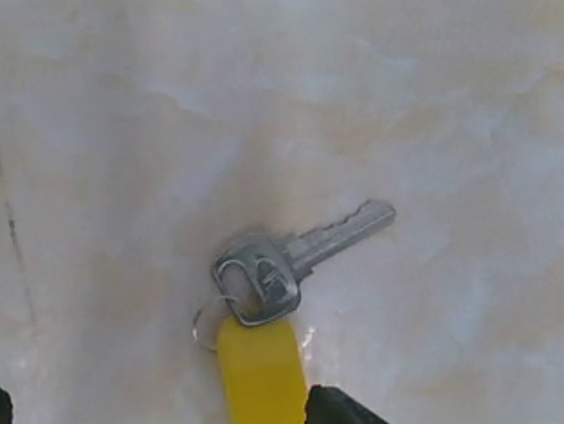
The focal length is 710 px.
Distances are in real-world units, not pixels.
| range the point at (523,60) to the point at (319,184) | 0.066 m |
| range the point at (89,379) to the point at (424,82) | 0.124 m |
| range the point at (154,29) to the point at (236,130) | 0.036 m |
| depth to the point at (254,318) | 0.194 m |
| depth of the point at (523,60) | 0.211 m |
